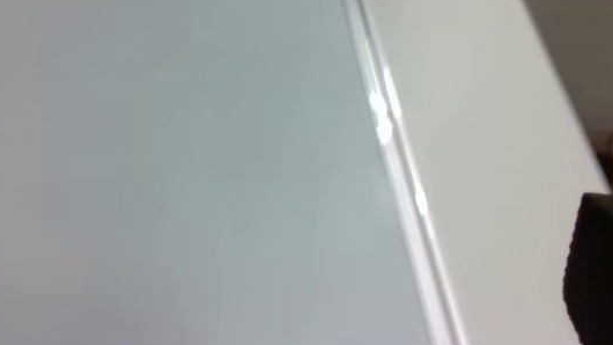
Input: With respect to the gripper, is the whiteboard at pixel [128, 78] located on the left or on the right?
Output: left
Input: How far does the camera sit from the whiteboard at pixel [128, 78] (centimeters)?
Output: 46.9
